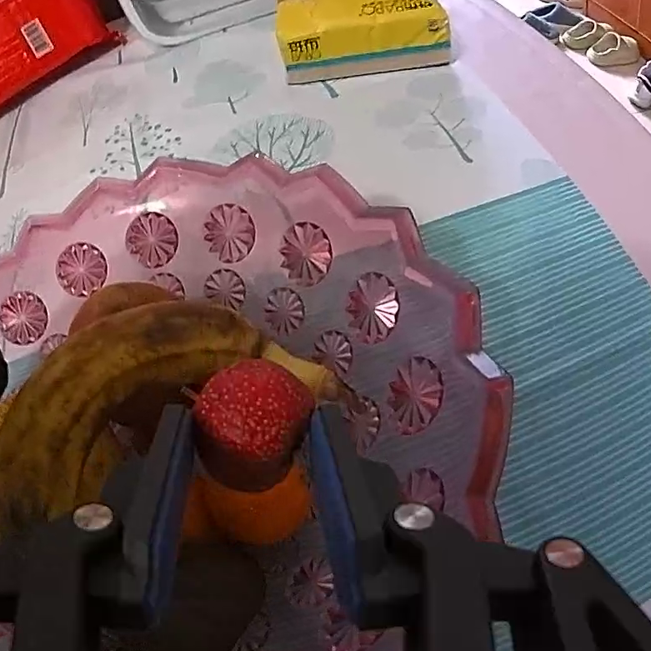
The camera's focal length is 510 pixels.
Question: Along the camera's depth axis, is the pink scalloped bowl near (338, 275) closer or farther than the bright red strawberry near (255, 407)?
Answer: farther

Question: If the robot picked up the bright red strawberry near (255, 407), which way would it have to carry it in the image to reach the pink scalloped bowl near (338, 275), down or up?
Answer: up

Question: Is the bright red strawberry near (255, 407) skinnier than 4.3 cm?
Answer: yes

